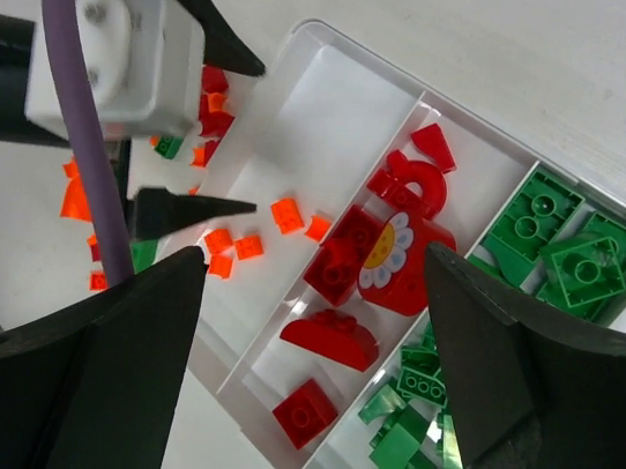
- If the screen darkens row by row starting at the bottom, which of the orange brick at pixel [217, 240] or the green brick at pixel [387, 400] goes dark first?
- the green brick
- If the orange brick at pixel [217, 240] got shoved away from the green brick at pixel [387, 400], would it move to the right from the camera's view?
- no
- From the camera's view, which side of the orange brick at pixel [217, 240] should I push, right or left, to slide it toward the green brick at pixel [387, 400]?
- left
